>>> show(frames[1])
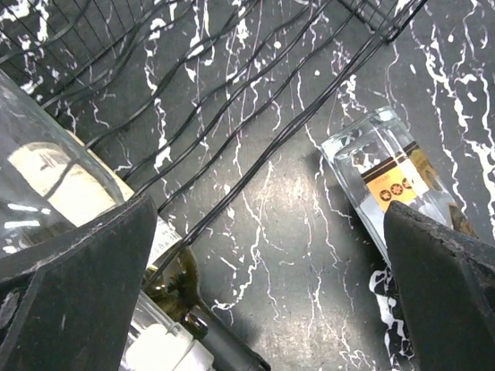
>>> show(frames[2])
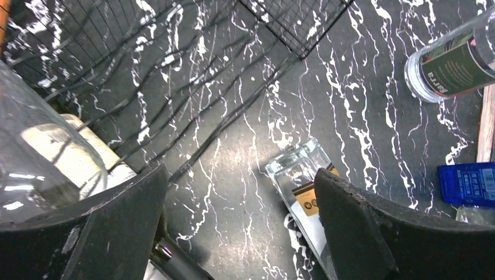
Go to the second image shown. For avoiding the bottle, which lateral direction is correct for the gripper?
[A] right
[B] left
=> B
